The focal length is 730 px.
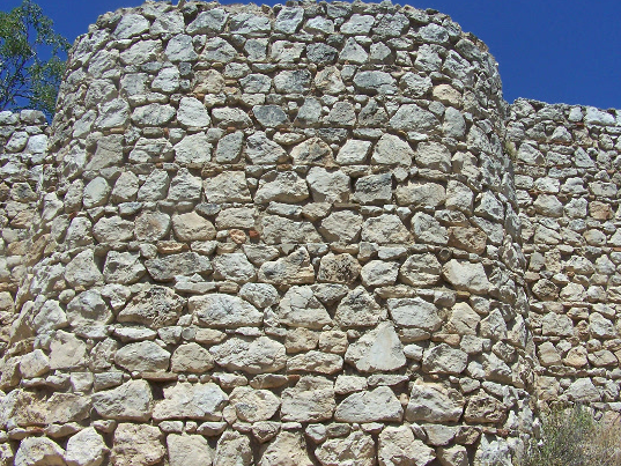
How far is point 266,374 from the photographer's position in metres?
5.30

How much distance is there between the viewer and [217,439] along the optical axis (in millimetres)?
5183

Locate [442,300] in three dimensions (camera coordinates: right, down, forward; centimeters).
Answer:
(101, 51, 554)

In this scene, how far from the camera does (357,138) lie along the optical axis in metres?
5.86

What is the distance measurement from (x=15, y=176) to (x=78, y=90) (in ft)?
6.77

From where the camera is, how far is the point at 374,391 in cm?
525

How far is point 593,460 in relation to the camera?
228 inches

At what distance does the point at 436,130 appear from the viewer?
597cm

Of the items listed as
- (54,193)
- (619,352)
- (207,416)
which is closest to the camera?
(207,416)

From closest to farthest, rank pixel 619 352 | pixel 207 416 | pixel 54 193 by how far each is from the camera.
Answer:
1. pixel 207 416
2. pixel 54 193
3. pixel 619 352

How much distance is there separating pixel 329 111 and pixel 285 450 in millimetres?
2648

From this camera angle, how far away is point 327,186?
5.72 meters

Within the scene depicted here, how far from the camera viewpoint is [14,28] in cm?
1522

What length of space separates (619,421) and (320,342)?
3.96 metres

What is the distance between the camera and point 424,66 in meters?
6.12

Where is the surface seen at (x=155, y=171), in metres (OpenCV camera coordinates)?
(-1.23, -0.49, 5.82)

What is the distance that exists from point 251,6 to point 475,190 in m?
2.49

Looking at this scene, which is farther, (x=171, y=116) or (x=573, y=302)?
(x=573, y=302)

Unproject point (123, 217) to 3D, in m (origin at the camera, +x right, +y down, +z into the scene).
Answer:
(-1.46, -0.12, 5.77)

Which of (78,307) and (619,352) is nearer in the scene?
(78,307)

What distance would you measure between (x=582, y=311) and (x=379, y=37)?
12.5 ft

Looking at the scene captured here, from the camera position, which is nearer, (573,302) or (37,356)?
(37,356)

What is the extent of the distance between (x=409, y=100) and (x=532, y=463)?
3.02m
